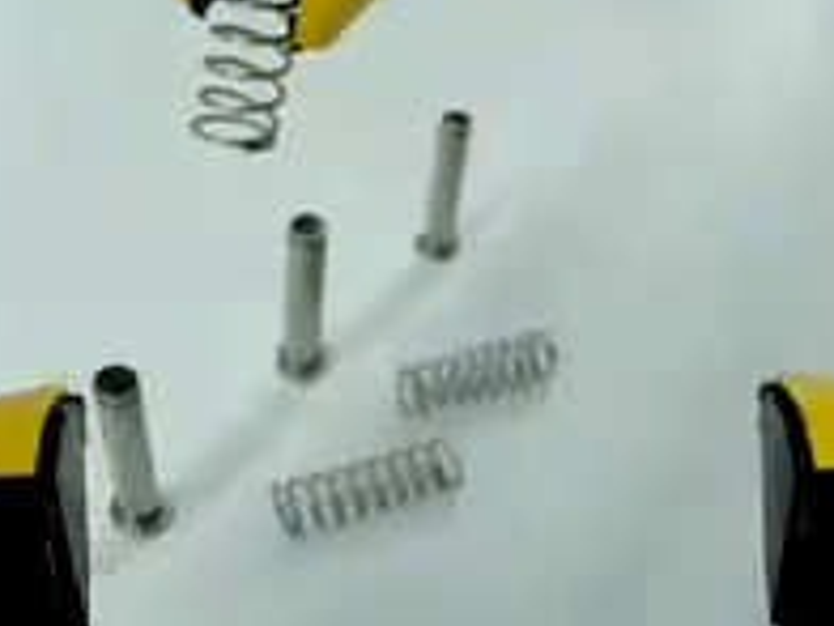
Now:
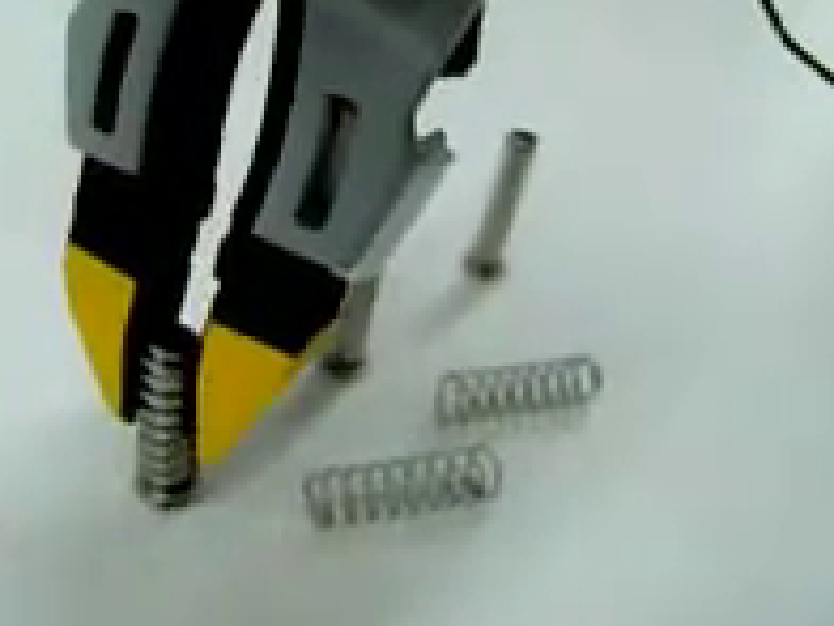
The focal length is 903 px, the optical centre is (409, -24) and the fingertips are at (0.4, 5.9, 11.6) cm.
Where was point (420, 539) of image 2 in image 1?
[391, 535]
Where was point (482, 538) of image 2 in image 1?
[452, 528]
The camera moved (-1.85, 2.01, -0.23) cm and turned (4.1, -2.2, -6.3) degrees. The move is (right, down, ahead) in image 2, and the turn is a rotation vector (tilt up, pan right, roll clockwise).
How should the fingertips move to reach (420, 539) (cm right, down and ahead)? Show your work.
Match in image 1: (391, 535)
Lens distortion: too large to triangulate
Depth by eye ~ 20.9 cm
Right of the camera ~ 0.3 cm
Down from the camera ~ 15.1 cm
From the fingertips = (right, down, depth) - fingertips = (0.3, 15.1, 20.9) - (0.4, 5.9, 11.6) = (-0.1, 9.2, 9.3) cm
Is that point where the fingertips would close? no
